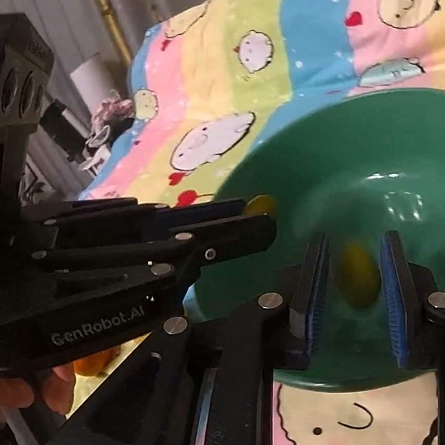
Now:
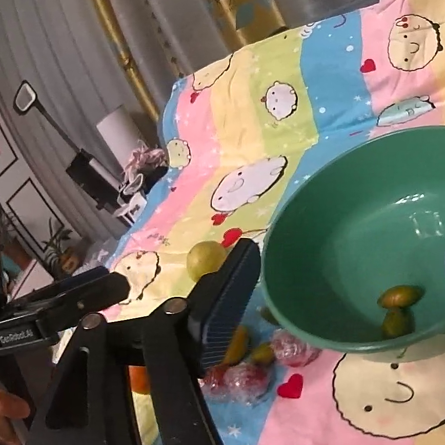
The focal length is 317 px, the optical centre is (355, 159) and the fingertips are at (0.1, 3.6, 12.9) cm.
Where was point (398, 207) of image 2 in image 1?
[373, 183]
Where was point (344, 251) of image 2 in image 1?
[305, 230]
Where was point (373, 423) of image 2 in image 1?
out of view
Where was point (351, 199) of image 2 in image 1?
[319, 166]
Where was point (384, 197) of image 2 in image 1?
[358, 168]
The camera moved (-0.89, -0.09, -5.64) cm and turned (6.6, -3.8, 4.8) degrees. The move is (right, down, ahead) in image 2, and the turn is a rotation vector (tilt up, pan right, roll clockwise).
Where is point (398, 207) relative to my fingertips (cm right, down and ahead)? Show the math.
In image 1: (373, 183)
Lens distortion: too large to triangulate
Estimated depth ~ 31.7 cm
Right of the camera = (x - centre x) * depth / focal length = (398 - 355) * 31.7 / 317 = 4.3 cm
Down from the camera = (y - centre y) * depth / focal length = (207 - 159) * 31.7 / 317 = 4.8 cm
Offset = (right, down, depth) - fingertips = (4.3, 4.8, 31.7) - (0.1, 3.6, 12.9) = (4.2, 1.2, 18.8) cm
If I closed now, would that point be between the fingertips? no
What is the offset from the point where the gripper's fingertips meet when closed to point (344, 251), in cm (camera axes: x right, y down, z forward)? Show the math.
In image 1: (305, 230)
Lens distortion: too large to triangulate
Estimated depth ~ 30.6 cm
Right of the camera ~ -1.0 cm
Down from the camera ~ 9.2 cm
Offset = (right, down, depth) - fingertips = (-1.0, 9.2, 30.6) - (0.1, 3.6, 12.9) = (-1.1, 5.6, 17.7) cm
If I closed now, would that point be between the fingertips? no
